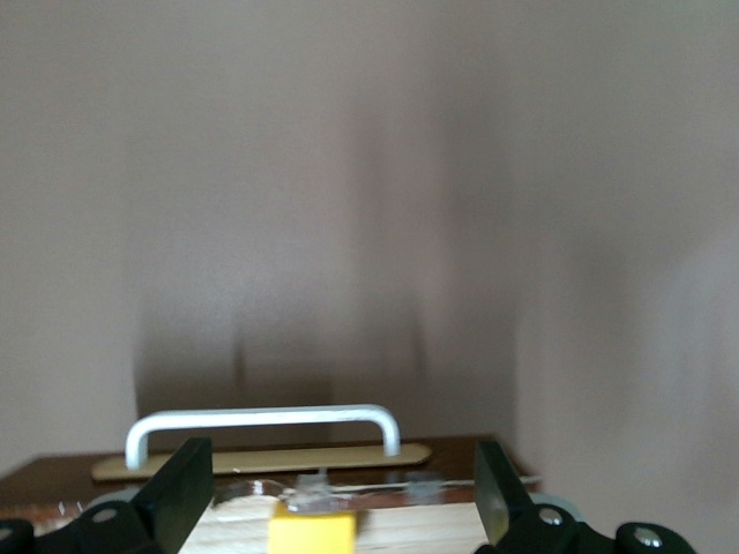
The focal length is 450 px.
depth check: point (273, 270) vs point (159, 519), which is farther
point (273, 270)
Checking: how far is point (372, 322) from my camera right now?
around 0.423m
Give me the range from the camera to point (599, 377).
around 0.442m
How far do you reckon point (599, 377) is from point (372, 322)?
around 0.234m
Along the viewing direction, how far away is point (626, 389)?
around 0.445m
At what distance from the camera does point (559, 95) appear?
around 0.422m
